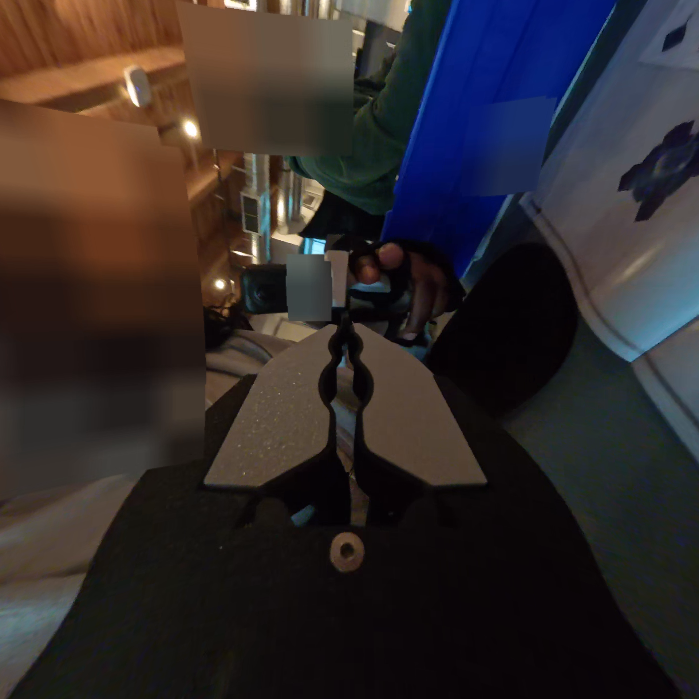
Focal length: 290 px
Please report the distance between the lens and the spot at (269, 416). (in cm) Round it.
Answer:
Approx. 8 cm.
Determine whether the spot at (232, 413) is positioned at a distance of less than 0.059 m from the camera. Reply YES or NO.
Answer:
NO.
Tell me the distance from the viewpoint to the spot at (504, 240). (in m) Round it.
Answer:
Approx. 0.28 m.
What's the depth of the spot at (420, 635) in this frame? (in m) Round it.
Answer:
Approx. 0.04 m.
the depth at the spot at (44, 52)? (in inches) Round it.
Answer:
Approx. 84 in.
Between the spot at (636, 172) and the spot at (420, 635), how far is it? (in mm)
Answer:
Approx. 227 mm.
